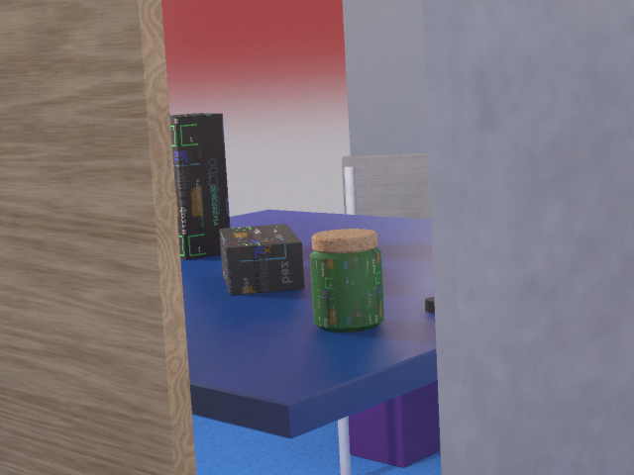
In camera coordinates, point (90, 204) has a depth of 0.8 m.
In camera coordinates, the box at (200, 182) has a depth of 1.6 m.
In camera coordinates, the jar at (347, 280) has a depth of 1.1 m.
